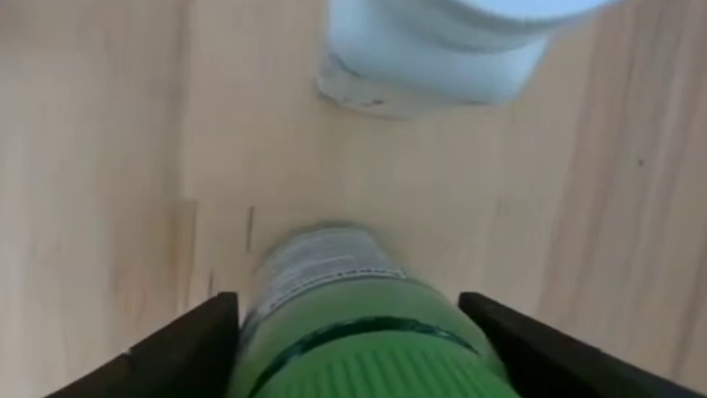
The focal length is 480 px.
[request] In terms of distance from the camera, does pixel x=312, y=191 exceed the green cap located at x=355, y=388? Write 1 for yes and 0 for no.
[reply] 1
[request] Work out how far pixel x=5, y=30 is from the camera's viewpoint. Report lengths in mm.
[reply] about 123 mm
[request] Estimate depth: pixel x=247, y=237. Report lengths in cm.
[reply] about 13.8 cm
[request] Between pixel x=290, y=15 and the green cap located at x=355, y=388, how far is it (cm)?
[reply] about 10.8 cm
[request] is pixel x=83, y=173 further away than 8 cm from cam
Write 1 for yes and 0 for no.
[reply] 1
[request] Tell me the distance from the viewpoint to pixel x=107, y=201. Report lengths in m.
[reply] about 0.131 m
